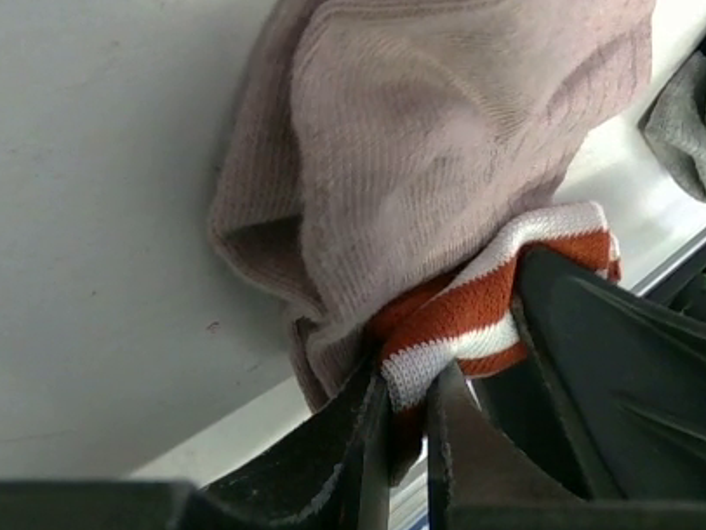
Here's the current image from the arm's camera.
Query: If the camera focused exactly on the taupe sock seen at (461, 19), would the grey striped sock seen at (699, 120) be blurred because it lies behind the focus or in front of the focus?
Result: behind the focus
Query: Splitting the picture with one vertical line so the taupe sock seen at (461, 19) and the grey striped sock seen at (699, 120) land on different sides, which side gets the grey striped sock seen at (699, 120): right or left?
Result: right
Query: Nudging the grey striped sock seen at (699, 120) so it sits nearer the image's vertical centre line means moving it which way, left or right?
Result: left
